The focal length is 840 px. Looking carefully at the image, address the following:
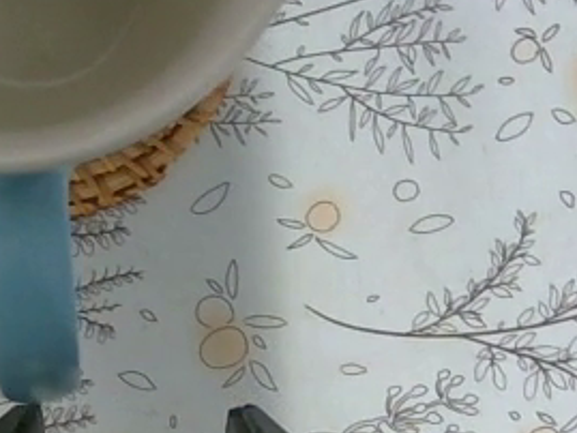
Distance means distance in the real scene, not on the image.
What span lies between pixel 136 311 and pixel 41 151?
0.12 meters

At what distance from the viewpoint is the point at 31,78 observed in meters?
0.20

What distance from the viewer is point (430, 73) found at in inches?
8.89

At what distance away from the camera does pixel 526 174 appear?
9.21 inches

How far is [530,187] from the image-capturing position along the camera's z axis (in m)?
0.23

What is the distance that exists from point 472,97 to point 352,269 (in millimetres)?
52

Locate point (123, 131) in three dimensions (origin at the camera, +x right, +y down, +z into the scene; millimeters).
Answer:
(-20, -10, 103)

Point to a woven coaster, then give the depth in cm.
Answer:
(136,183), 20.6 cm

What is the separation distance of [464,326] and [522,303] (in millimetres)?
17

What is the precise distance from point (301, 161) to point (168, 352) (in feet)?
0.20

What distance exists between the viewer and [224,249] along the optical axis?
0.22 m

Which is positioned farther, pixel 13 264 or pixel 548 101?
pixel 548 101

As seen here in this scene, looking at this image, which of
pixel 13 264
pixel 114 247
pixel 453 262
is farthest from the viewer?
pixel 453 262

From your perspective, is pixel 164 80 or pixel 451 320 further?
pixel 451 320

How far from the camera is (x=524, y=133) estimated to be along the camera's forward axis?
0.764ft

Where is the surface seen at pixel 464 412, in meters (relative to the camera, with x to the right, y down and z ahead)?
(0.047, 0.054, 0.236)

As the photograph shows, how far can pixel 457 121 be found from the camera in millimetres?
228

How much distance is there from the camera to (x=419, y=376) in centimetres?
23.2
